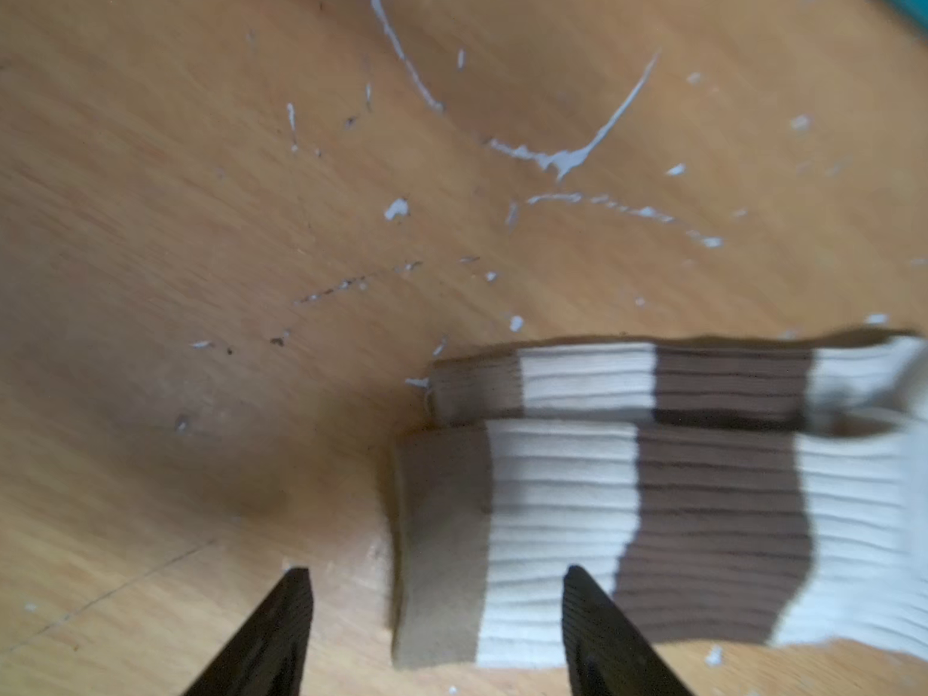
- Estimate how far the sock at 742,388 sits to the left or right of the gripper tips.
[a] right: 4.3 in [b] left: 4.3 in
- a
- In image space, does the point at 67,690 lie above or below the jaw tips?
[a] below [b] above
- a
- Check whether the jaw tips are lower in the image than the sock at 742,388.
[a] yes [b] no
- a
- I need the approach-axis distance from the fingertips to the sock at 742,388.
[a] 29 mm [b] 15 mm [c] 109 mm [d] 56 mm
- d
